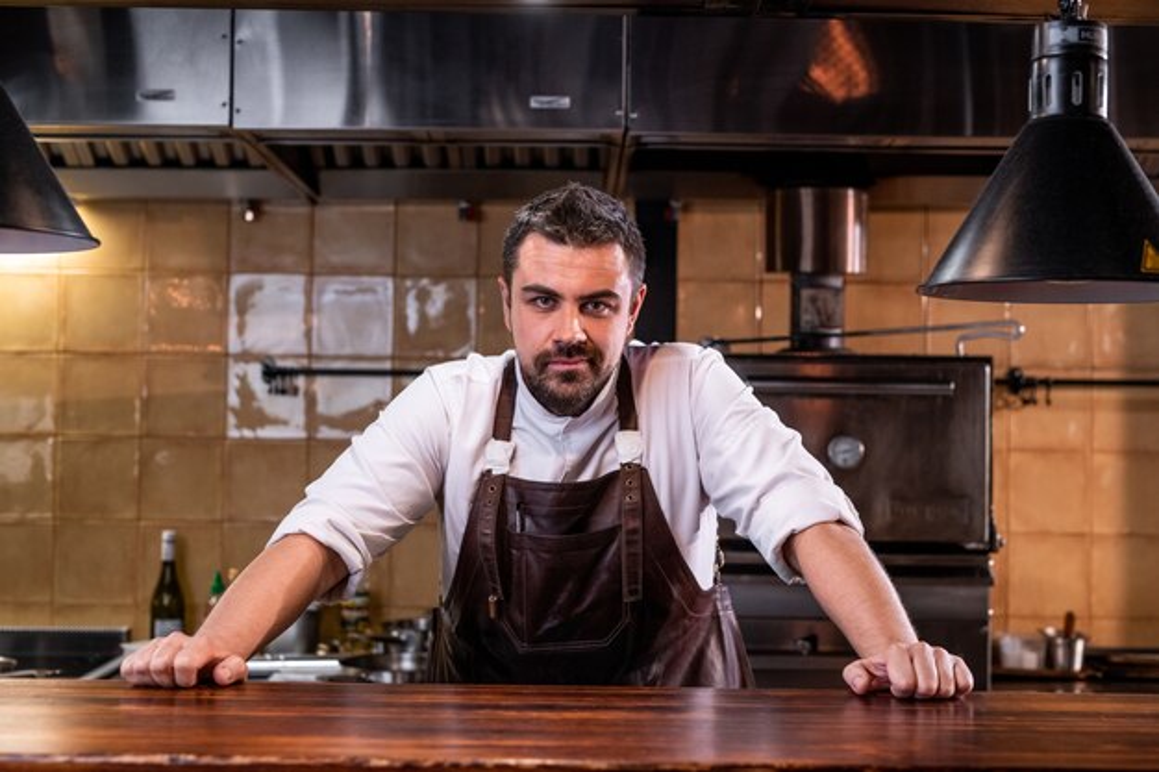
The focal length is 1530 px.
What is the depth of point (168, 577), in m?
4.02
